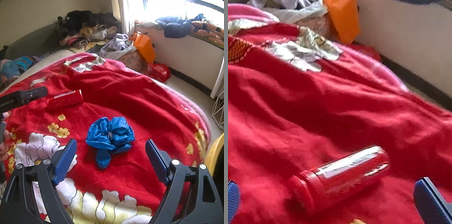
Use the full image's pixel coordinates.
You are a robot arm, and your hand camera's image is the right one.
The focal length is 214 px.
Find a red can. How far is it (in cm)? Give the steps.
Pixel: (341, 180)
Edges: (332, 161), (346, 198)
Size in the image = sqrt((346 - 332)^2 + (198 - 161)^2) = 40 px
Physical size: about 3.2 cm
Depth = focal length * physical size / size in the image = 214 * 3.2 / 40 = 17.1 cm
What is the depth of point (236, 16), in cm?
43.3
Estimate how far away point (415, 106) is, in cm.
25.9
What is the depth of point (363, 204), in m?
0.18
